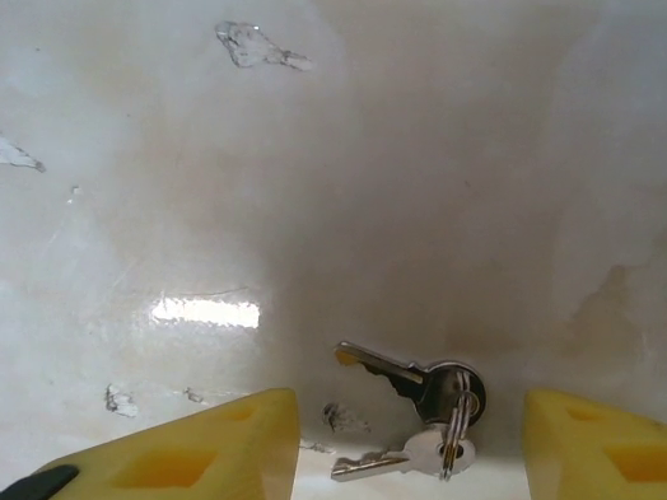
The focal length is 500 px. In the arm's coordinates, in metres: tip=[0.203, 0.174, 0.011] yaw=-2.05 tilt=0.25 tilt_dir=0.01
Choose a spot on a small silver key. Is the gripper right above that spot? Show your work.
Small silver key: at (423, 453)
Where the gripper would land: (412, 402)
Gap right in the picture ≈ 0.002 m
Gap up in the picture ≈ -0.011 m
Picture right, in the arm's axes = (cos(yaw), sin(yaw)) = (cos(-2.05), sin(-2.05)) = (-0.461, -0.887)
Picture up, in the arm's axes = (-sin(yaw), cos(yaw)) = (0.887, -0.461)
Move = gap right × picture right + gap up × picture up = 0.002 × (-0.461, -0.887) + (-0.011) × (0.887, -0.461) = (-0.011, 0.003) m
New position = tip + move = (0.203, 0.174) + (-0.011, 0.003) = (0.192, 0.177) m
Length of the move = √((-0.011)² + 0.003²) = 0.011 m
Lined up (within 0.02 m)? 0.011 < 0.02, so yes
